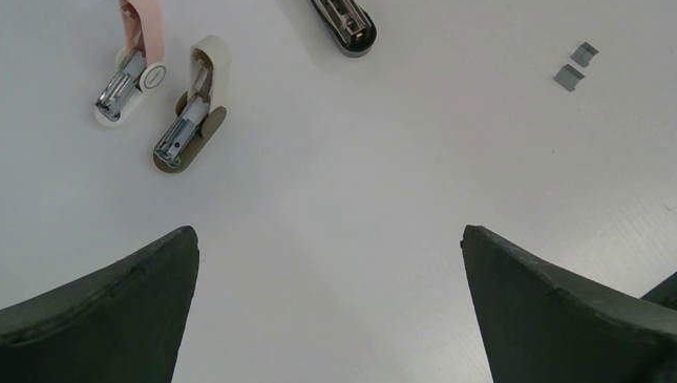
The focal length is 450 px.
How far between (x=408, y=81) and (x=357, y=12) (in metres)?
0.064

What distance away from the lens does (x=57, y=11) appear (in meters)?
0.356

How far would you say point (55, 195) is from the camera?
347 millimetres

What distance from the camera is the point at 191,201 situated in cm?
34.3

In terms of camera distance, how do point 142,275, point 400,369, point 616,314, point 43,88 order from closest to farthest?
point 616,314
point 142,275
point 400,369
point 43,88

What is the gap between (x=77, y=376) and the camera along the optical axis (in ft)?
0.260

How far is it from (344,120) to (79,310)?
278mm

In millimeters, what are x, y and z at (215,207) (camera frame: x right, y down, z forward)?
(-93, 12, 342)

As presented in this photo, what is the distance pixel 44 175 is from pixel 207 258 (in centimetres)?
14.4

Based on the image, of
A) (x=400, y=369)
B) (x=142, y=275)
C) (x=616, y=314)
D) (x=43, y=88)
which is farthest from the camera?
(x=43, y=88)

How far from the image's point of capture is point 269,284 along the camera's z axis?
0.337m

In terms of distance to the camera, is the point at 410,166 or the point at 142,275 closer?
the point at 142,275

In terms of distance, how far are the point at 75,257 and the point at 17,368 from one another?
319 mm

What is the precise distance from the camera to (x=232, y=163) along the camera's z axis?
344 mm

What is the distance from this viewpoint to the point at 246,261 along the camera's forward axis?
339mm

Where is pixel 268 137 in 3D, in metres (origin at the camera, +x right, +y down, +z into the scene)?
(-0.054, -0.041, 0.345)

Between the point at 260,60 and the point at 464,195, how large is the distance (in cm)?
18.6

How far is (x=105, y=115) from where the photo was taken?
340 millimetres

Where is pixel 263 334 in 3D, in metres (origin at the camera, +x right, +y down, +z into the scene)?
(-0.055, 0.105, 0.335)

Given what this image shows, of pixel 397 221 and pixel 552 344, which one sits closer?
pixel 552 344

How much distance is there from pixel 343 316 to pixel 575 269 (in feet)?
0.569

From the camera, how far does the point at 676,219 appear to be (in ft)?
1.085

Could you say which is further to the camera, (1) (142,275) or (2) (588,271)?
(2) (588,271)
